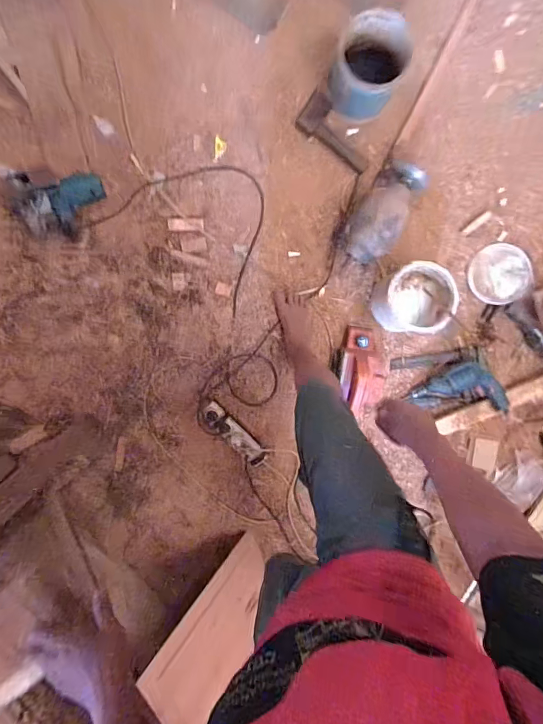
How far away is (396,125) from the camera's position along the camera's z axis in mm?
1313

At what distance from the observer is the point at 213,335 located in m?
1.350

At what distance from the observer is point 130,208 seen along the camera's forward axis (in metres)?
1.336

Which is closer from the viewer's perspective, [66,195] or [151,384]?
[66,195]

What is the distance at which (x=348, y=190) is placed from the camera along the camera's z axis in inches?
51.33

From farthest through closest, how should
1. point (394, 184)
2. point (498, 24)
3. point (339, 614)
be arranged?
point (498, 24)
point (394, 184)
point (339, 614)

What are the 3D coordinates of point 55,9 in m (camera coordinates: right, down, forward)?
(-0.689, -1.125, 1.350)

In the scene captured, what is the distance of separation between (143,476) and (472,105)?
1605mm

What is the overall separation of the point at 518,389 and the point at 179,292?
113.4 cm

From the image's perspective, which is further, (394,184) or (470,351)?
(470,351)

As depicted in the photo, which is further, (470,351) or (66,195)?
(470,351)

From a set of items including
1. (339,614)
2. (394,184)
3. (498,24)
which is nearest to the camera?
(339,614)

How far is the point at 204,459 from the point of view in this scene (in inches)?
56.57

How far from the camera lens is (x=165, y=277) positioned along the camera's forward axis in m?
1.330

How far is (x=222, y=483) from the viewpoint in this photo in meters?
1.448

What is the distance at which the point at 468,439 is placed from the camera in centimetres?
137.1

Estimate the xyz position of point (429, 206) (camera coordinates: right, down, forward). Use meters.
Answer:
(0.499, -0.488, 1.331)

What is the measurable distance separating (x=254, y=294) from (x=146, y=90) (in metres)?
0.734

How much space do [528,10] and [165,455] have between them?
6.003 ft

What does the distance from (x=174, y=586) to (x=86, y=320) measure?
0.959 meters

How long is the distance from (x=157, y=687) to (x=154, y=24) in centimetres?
191.0

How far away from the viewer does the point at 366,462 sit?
71.6 cm

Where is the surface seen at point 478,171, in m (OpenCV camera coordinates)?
(0.655, -0.604, 1.340)
